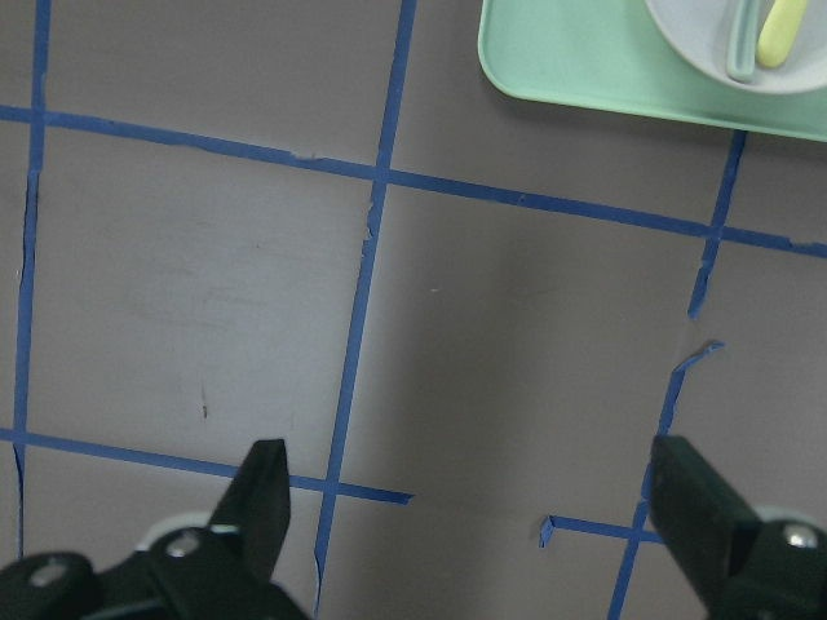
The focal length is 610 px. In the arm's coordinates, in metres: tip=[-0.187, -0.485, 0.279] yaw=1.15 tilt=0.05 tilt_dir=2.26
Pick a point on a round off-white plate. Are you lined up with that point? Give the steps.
Round off-white plate: pixel (695, 26)
Going straight down, the gripper lands at: (440, 300)
Offset right in the picture ≈ 0.170 m
Offset up in the picture ≈ 0.182 m
Picture right, in the arm's axes = (cos(yaw), sin(yaw)) = (cos(1.15), sin(1.15)) = (0.408, 0.913)
Picture up, in the arm's axes = (-sin(yaw), cos(yaw)) = (-0.913, 0.408)
Move = offset right × picture right + offset up × picture up = 0.170 × (0.408, 0.913) + 0.182 × (-0.913, 0.408) = (-0.097, 0.229) m
Target = tip + move = (-0.187, -0.485) + (-0.097, 0.229) = (-0.284, -0.256) m
Length of the move = √((-0.097)² + 0.229²) = 0.249 m
Lined up (within 0.02 m)? 0.249 ≥ 0.02, so no
